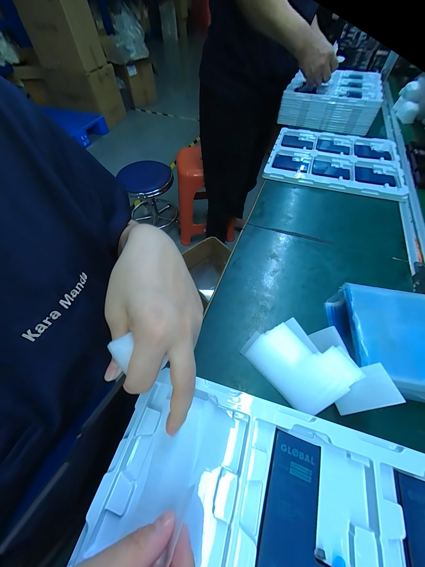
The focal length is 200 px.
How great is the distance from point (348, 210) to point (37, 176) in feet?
1.658

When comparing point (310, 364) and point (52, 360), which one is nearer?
point (52, 360)

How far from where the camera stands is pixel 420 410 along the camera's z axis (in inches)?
9.27

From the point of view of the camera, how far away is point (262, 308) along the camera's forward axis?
31.0 centimetres

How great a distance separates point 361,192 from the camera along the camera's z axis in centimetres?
45.2

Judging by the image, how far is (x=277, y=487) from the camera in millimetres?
162

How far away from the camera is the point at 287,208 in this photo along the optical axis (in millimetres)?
426

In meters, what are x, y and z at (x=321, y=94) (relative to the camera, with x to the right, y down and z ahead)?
(0.331, -0.573, 0.602)

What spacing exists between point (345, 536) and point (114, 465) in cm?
18.7

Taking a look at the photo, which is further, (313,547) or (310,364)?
(310,364)

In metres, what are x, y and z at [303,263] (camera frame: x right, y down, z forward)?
(0.161, -0.036, 0.352)

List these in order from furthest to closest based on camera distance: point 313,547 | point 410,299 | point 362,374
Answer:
1. point 410,299
2. point 362,374
3. point 313,547

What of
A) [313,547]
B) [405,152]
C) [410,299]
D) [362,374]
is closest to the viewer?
[313,547]

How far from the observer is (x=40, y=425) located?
0.519 ft

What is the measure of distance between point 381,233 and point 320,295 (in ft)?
0.636

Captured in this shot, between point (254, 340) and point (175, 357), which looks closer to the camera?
point (175, 357)

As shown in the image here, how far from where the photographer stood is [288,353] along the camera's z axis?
24.5cm

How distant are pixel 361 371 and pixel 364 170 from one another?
0.528 metres

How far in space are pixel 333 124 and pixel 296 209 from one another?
428 millimetres

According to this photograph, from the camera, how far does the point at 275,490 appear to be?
0.530 feet

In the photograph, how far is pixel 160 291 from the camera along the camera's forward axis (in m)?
0.151

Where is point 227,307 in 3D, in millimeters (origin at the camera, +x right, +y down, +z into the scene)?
(24, 38, 313)

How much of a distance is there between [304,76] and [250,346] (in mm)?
884
